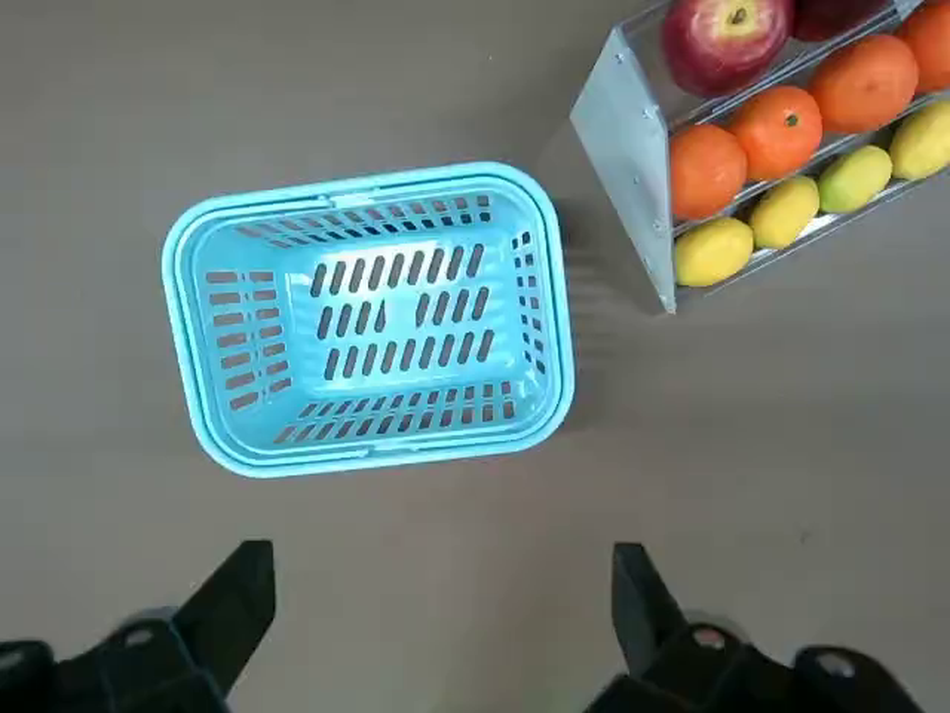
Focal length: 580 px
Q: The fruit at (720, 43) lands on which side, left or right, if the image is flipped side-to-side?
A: left
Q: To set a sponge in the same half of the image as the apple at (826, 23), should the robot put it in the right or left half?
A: right
